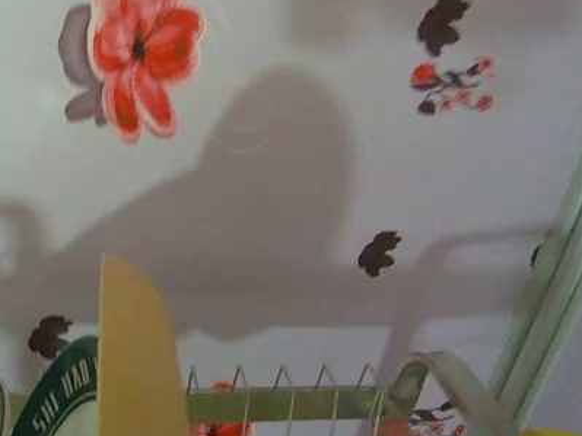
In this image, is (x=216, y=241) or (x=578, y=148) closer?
(x=216, y=241)

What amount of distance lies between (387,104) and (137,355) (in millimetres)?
301

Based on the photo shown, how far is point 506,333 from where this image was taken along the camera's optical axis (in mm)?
550

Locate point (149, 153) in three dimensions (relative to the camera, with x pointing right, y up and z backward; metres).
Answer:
(-0.097, 0.044, -0.384)

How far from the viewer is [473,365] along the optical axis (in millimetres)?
559

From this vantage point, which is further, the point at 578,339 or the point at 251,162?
the point at 578,339

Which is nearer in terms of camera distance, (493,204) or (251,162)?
(251,162)

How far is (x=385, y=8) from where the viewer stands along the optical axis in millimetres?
388

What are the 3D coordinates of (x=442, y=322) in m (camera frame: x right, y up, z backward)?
(0.135, -0.095, -0.524)

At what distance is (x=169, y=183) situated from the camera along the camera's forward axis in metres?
0.397

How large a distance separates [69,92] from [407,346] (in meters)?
0.360

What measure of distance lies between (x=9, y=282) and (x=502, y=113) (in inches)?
15.21

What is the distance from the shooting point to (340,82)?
401mm

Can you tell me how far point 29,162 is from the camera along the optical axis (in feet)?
1.188

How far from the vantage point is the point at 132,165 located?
383mm

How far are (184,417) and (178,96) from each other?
0.251 m

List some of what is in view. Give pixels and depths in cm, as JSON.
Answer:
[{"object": "yellow plate", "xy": [142, 430], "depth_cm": 15.0}]

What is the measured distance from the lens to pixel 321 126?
0.411 metres
